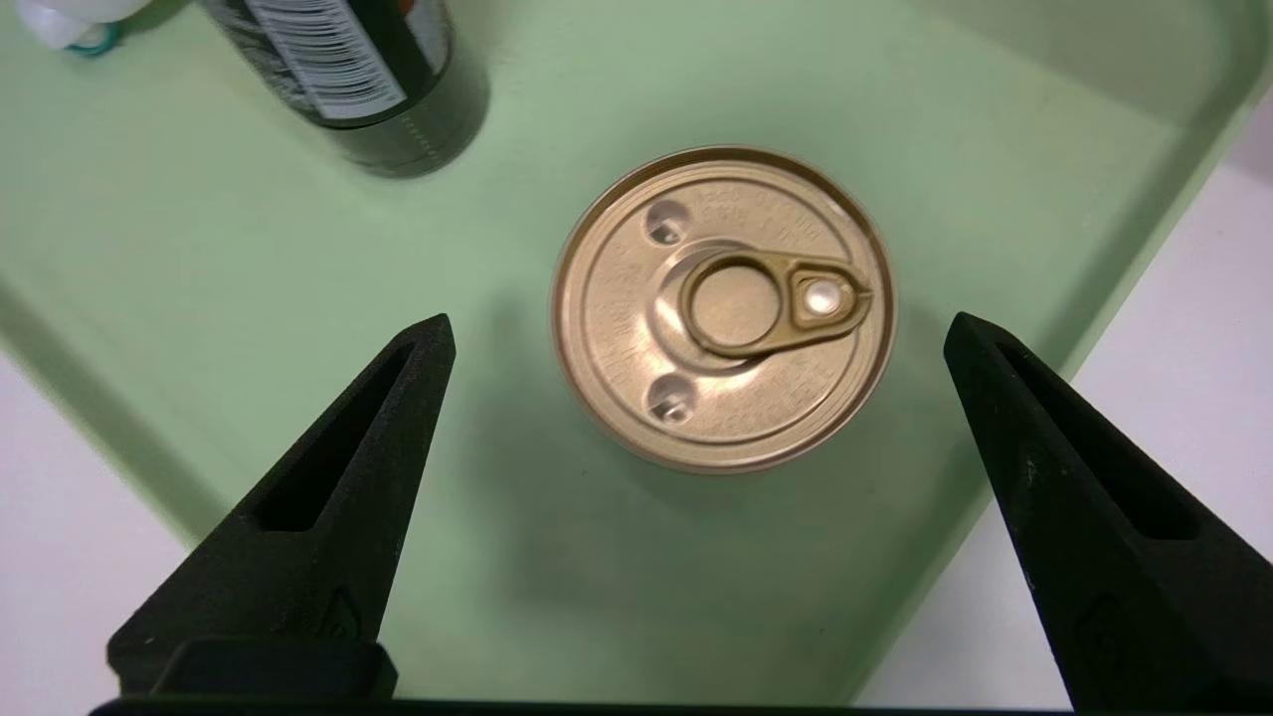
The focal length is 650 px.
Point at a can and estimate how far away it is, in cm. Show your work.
Location: (725, 307)
Endpoints: (552, 309), (896, 309)
Apparent size = 896 - 552 = 344 px
Actual size ≈ 6.6 cm
Depth = focal length · actual size / apparent size = 650 · 6.6 / 344 = 12.5 cm
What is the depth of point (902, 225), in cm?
16.0
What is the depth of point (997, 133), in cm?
16.3
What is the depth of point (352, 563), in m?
0.077
